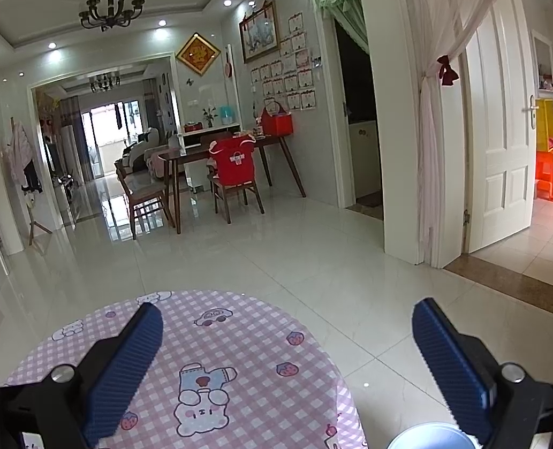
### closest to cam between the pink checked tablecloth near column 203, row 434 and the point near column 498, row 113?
pink checked tablecloth

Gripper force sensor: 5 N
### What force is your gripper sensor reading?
5 N

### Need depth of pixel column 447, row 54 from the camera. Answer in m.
1.29

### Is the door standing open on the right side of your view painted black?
No, the open door on the right is white.

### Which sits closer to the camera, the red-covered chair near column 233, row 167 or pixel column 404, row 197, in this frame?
pixel column 404, row 197

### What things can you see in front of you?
Checked cloth, table, chairs, curtains, door, wall pictures, chandeliers

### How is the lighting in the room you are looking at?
Bright and mostly even

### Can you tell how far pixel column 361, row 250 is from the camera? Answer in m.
2.21

